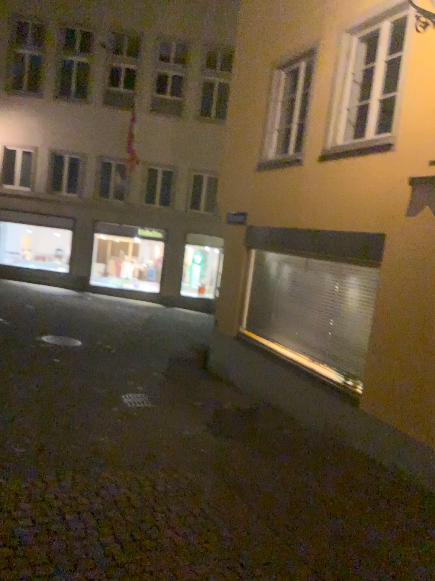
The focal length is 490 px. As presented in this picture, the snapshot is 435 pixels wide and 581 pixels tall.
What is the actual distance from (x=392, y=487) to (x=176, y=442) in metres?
2.03

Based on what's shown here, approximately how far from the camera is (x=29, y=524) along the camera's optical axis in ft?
10.2

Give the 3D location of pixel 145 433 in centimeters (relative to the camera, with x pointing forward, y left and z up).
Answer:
(498, 73, -153)

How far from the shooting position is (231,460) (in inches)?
180

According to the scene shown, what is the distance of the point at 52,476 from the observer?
3.81 metres

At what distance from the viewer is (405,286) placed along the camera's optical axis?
4609mm

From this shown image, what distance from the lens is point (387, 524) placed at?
11.9ft

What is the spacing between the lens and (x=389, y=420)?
15.8ft

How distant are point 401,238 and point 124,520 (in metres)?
3.49

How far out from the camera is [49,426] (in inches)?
190

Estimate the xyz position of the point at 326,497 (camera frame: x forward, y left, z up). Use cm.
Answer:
(399, -90, -174)

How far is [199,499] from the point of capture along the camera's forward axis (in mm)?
3740

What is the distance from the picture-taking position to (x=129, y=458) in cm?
434

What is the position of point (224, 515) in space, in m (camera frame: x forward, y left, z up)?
(3.54, -0.06, -1.68)
